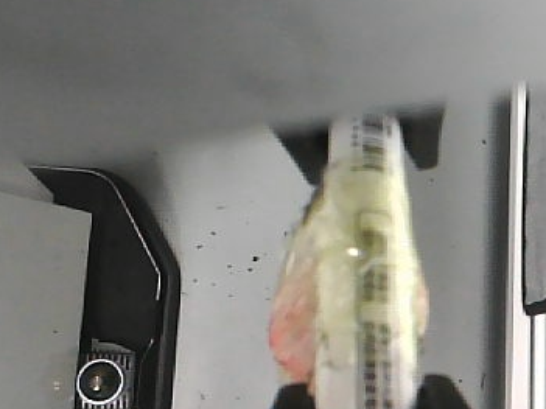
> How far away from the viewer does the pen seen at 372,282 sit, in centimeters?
10.8 cm
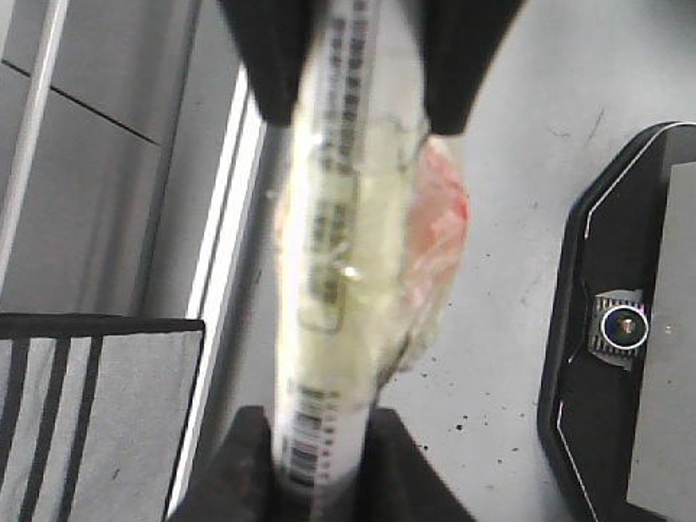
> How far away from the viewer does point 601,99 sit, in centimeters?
100.3 cm
